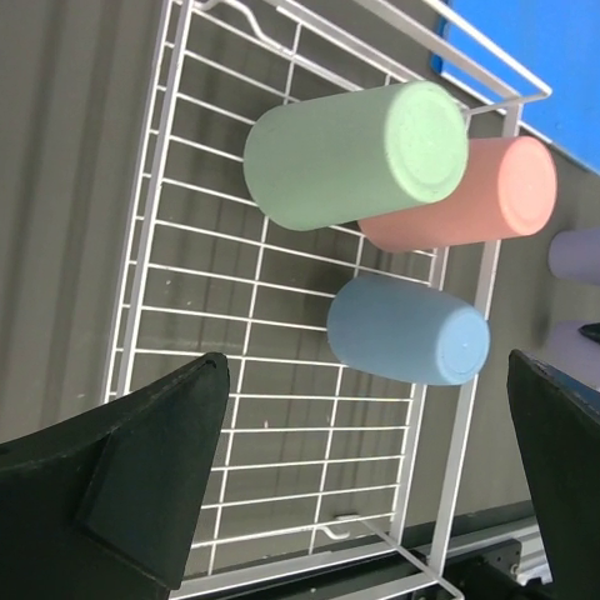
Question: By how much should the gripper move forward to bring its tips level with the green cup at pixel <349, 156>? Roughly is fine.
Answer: Approximately 5 inches.

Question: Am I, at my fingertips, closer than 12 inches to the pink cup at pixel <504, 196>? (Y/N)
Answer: Y.

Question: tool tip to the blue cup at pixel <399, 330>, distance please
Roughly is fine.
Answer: Approximately 7 inches.

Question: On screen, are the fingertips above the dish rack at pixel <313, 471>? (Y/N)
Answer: Y.

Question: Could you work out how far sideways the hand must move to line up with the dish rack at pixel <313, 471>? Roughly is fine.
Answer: 2 inches to the left.

